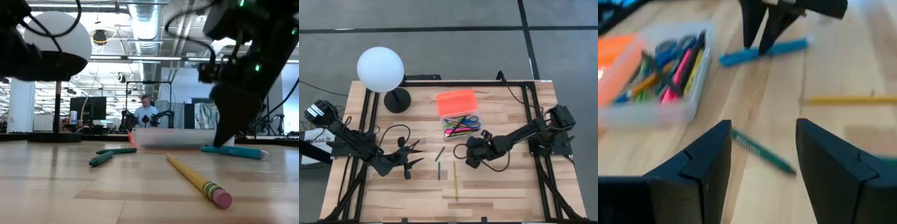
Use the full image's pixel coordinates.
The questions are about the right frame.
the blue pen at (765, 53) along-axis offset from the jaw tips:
24.7 centimeters
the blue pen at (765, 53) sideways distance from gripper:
right by 2.1 centimeters
